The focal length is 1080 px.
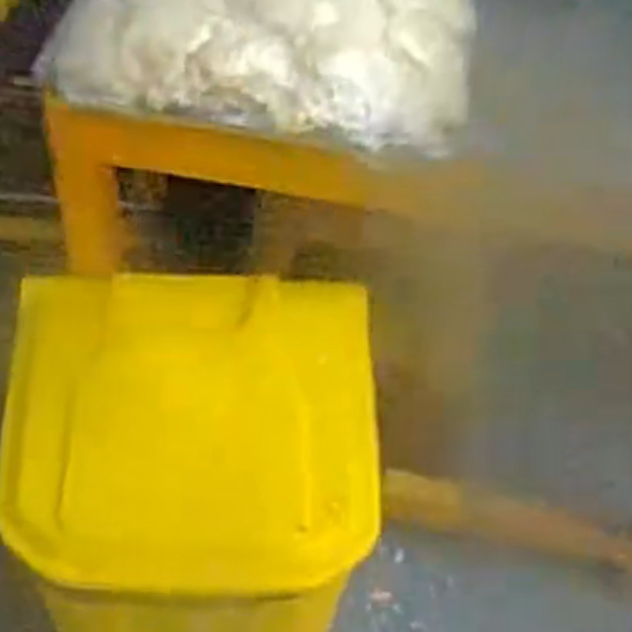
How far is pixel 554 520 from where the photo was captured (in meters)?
1.52

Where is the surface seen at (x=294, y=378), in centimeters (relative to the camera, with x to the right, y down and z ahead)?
(-2.6, 6.7, 118.1)

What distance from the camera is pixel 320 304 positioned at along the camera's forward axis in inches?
47.98

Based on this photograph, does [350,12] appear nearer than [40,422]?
Yes

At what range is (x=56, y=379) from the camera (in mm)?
1143

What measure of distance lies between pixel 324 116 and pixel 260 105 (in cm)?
5.6

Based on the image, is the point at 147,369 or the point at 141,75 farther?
the point at 147,369

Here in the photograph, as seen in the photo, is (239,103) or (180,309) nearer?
(239,103)

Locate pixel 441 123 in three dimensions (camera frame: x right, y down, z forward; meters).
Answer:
(0.110, -0.173, 0.990)

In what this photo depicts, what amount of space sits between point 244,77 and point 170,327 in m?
0.37

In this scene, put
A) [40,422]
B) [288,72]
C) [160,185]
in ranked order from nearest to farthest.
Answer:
1. [288,72]
2. [40,422]
3. [160,185]

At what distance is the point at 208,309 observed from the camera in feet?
3.99

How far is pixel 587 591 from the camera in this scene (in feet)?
4.80

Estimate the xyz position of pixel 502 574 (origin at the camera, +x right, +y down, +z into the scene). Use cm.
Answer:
(25.3, 35.8, 154.9)

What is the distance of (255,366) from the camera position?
1.18 meters

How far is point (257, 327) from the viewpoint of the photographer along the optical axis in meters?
1.21

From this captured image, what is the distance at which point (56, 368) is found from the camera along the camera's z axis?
1.15m

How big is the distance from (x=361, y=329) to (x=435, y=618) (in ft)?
1.79

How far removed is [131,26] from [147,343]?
389 millimetres

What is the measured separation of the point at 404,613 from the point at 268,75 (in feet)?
2.98

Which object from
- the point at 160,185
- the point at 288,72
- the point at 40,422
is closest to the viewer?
the point at 288,72

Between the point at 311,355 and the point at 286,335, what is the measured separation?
0.04 meters

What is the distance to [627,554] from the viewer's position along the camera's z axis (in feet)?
4.67
